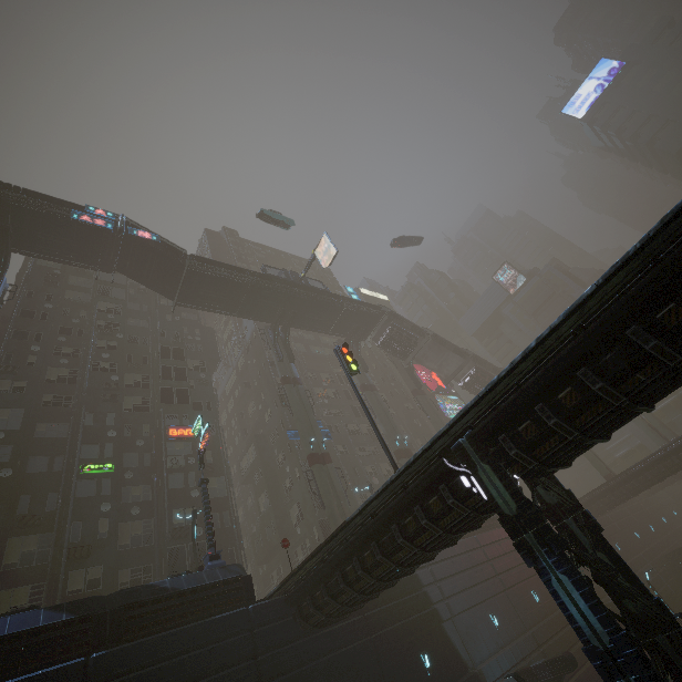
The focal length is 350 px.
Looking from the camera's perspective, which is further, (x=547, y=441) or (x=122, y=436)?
(x=122, y=436)

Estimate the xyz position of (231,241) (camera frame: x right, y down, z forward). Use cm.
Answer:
(-2031, -1842, 6572)

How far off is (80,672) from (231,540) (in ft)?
56.5

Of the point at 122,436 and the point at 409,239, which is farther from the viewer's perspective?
the point at 409,239

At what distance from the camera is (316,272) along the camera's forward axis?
79075 mm

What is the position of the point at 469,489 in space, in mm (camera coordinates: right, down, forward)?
(3905, 4516, 10762)

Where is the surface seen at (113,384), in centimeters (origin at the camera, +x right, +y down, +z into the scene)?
(-2039, 391, 3141)

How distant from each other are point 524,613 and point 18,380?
135 feet

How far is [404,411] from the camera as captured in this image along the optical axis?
174 feet

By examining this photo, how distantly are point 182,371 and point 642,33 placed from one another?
119230mm

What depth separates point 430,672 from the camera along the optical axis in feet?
59.0

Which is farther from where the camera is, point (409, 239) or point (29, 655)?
point (409, 239)

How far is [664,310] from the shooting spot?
301 inches

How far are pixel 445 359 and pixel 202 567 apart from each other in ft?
129

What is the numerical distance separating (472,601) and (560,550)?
17689 millimetres

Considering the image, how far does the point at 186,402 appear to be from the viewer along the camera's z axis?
34590 millimetres

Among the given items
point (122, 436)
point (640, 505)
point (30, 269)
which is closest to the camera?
point (122, 436)

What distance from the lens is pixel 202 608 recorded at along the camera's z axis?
15.5 meters

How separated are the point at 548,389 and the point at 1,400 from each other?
35.3 meters

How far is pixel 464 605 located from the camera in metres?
21.7

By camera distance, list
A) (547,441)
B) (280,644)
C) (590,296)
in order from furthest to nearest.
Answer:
(280,644) > (547,441) > (590,296)

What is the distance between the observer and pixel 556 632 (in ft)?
78.0

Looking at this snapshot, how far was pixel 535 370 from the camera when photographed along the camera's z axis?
30.7 feet
